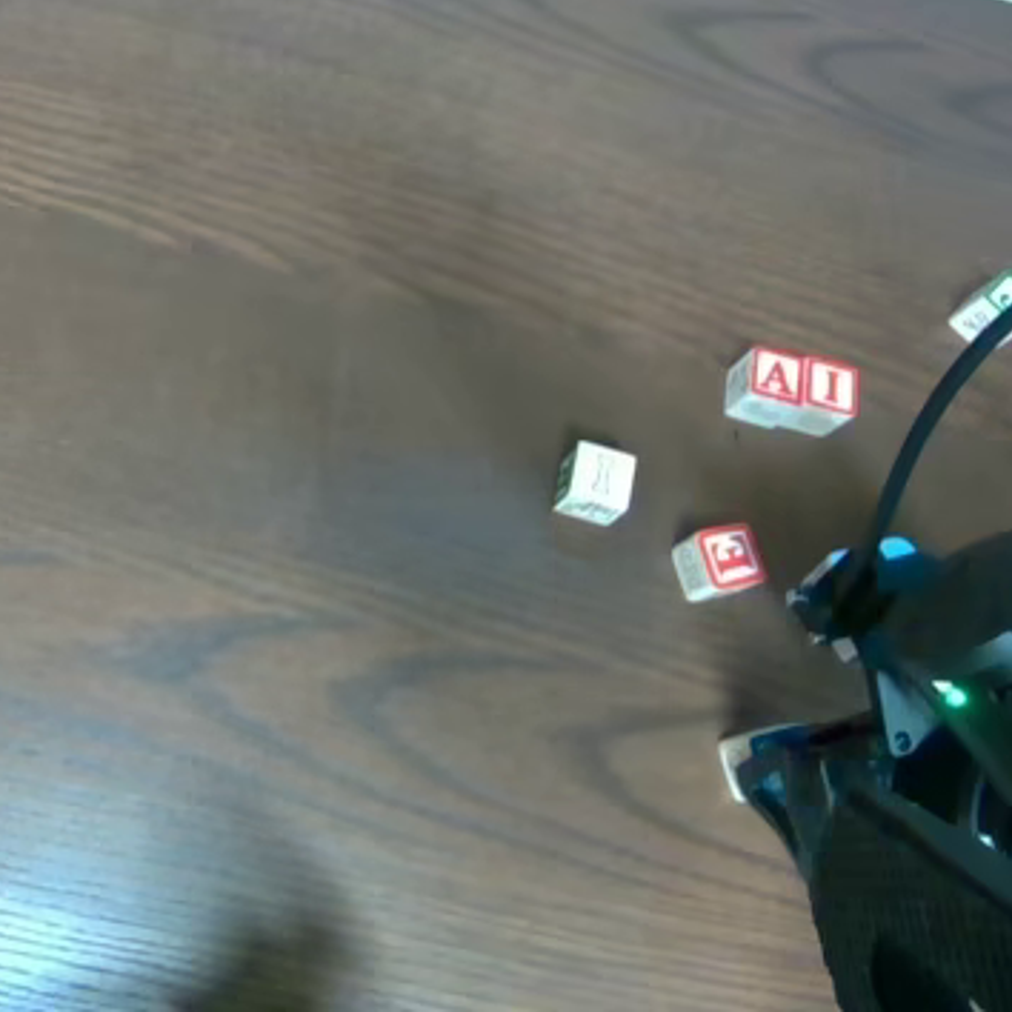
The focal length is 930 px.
Would panning the wrist camera slightly left bring the cube near (713, 556) nearer the image centre? No.
Viewed upside down, would the red-and-white block near (790, 393) look lower in the photo than the cube near (713, 556)? Yes.
